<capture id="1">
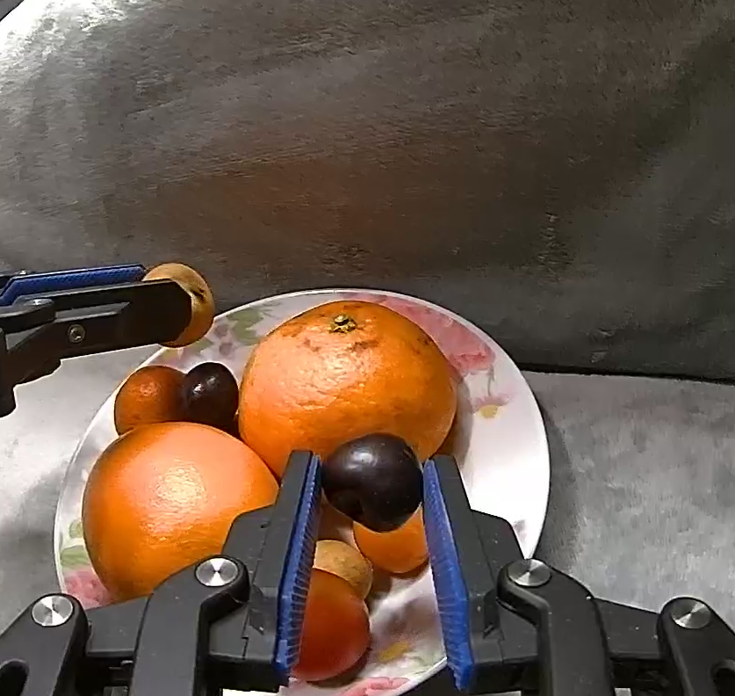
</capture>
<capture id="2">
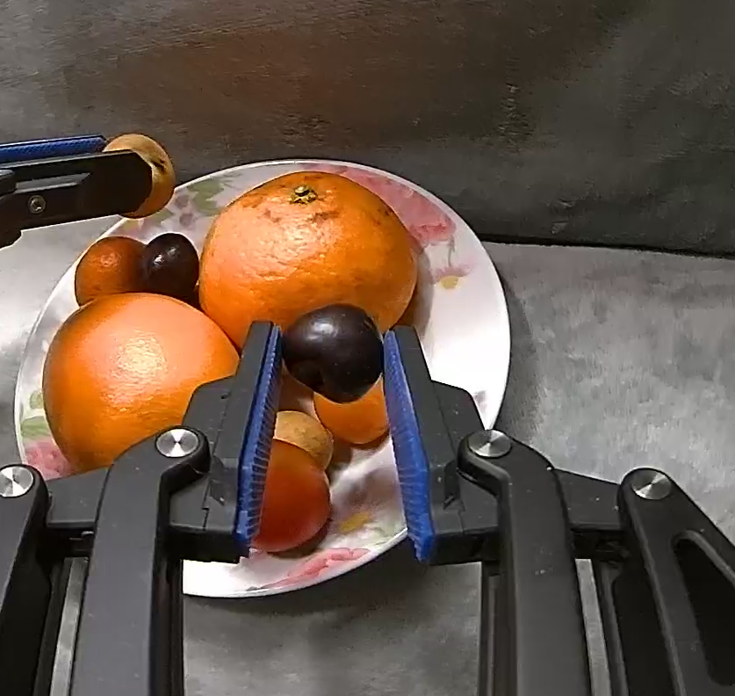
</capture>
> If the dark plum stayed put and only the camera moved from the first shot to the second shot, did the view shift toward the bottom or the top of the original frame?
the bottom
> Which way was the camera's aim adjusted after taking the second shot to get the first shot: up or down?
up
